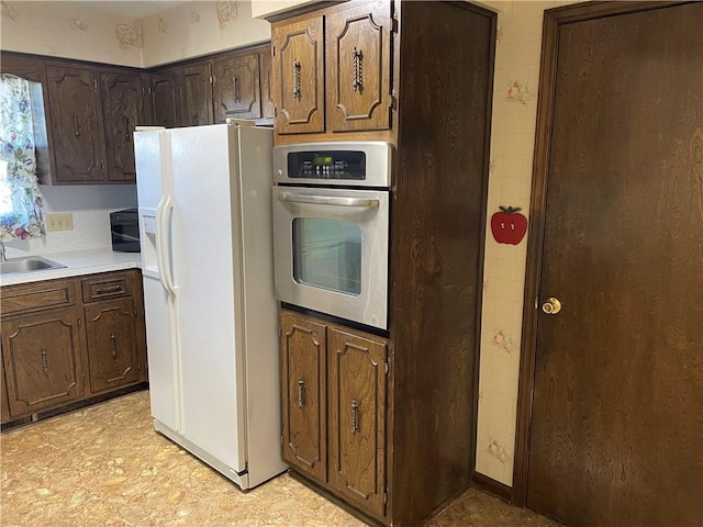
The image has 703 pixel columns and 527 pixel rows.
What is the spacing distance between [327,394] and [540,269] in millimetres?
1013

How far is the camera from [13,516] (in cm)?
226

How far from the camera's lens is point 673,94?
172 cm

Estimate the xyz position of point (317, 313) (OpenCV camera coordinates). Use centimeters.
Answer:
(-14, 21, 220)

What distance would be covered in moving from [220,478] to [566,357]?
168cm

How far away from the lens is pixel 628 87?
71.4 inches

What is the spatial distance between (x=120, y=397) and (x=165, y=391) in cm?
77

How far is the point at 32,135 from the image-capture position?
10.7 ft

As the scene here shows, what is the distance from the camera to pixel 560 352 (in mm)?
2107

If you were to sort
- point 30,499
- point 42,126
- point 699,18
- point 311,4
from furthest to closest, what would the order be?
point 42,126
point 30,499
point 311,4
point 699,18

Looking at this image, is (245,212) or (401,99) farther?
(245,212)

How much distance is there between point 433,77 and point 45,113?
2.48m

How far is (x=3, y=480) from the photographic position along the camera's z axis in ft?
8.22

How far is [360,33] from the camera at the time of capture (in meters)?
1.85

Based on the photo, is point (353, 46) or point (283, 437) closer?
point (353, 46)

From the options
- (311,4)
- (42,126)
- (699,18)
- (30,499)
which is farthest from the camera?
(42,126)

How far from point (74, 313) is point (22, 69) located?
1448 mm

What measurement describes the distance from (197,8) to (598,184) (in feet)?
8.05

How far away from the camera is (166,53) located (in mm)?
3311

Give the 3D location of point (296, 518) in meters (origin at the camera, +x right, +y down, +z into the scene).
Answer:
(-0.24, 1.09, 2.24)

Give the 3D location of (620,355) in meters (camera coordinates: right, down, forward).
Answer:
(1.00, 0.34, 1.95)

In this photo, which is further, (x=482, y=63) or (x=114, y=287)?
(x=114, y=287)

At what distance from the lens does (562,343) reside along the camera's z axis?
2.10 metres
